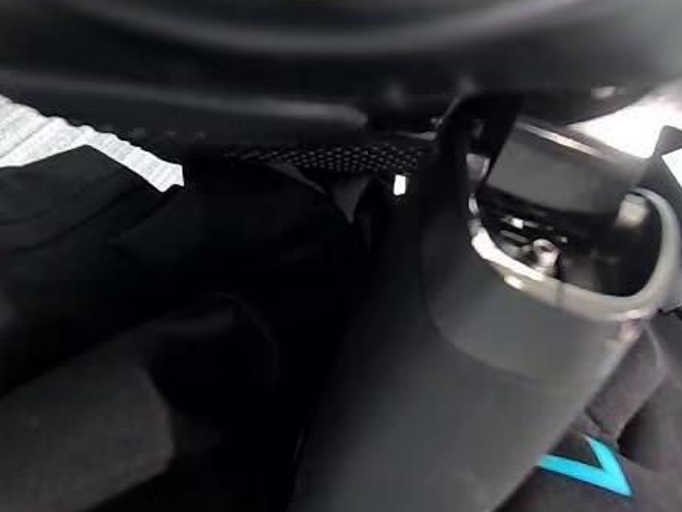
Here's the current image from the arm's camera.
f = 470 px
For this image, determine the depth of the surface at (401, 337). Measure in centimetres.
Around 6.2 cm.
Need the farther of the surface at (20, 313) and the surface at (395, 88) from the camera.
The surface at (20, 313).
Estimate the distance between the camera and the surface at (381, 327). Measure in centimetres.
Around 6.4 cm.
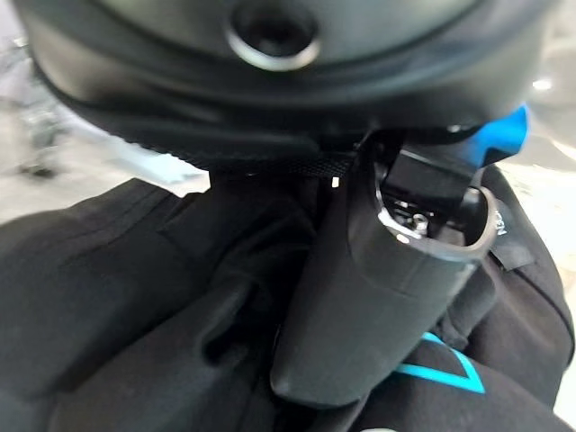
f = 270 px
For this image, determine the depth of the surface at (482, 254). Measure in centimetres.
Around 6.1 cm.
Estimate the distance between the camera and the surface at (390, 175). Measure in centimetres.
Around 6.3 cm.
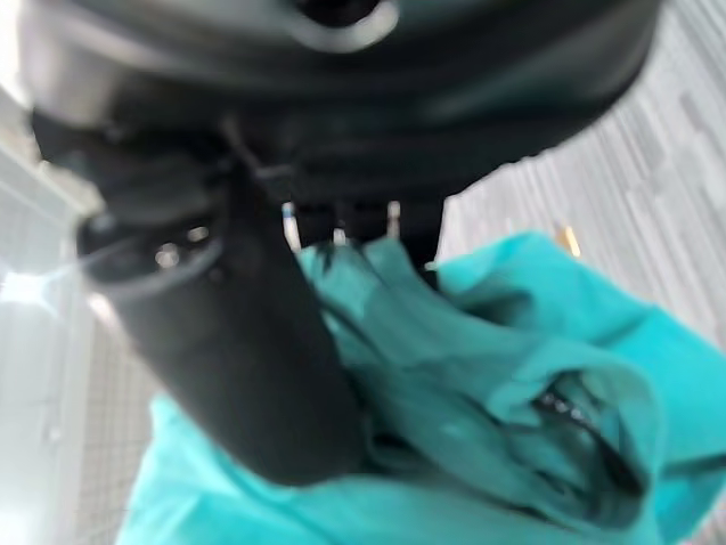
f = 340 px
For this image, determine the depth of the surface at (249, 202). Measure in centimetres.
Around 6.1 cm.
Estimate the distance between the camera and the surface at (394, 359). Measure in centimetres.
Around 9.9 cm.
